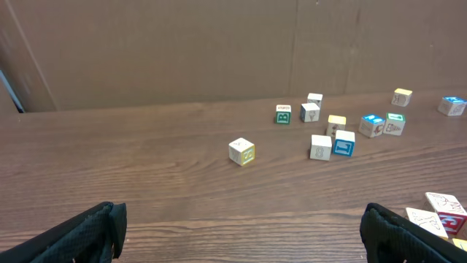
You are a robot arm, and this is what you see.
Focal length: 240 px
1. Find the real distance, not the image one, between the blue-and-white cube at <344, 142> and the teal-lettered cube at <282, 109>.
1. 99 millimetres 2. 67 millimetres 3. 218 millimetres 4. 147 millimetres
4.
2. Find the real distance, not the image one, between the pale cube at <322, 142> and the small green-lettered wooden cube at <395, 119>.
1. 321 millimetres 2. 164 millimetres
2.
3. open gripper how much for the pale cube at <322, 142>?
30 millimetres
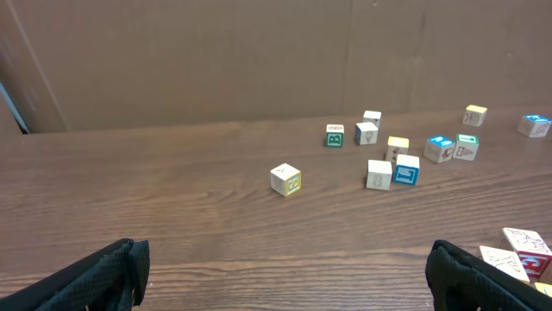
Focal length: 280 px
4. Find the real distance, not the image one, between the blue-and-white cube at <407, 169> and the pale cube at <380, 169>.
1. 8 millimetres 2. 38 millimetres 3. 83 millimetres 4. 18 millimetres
2.
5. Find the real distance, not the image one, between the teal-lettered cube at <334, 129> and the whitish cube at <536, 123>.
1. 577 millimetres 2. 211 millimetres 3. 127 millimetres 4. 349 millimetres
4.
